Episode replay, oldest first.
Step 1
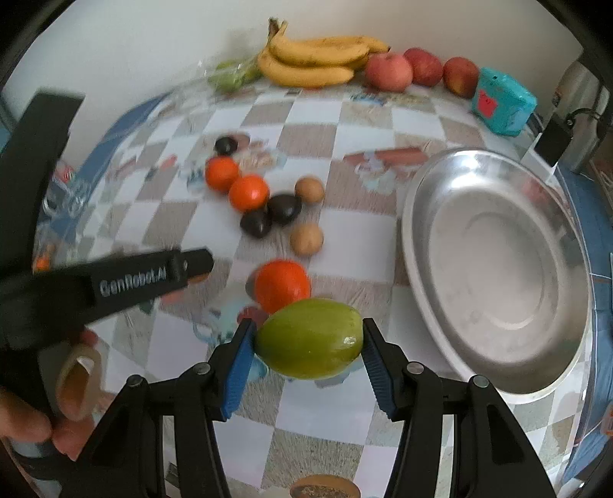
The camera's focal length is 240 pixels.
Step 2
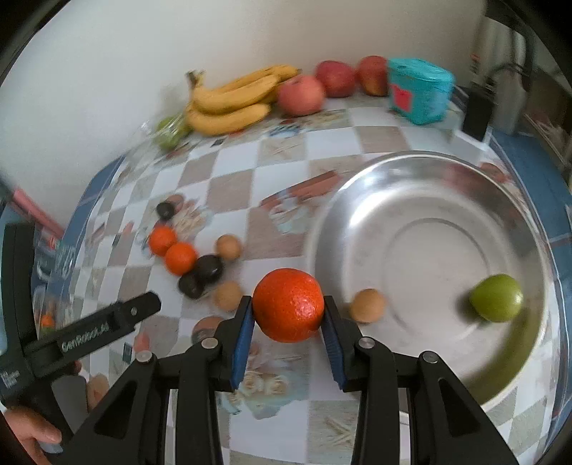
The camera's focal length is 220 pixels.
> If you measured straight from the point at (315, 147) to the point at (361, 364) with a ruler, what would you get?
0.252 m
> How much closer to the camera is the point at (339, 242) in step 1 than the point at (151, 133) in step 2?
0.235 m
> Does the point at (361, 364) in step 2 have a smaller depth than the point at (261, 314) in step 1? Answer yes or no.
yes
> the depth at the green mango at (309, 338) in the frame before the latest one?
0.095 m
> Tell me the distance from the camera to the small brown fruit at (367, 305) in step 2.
0.143 m
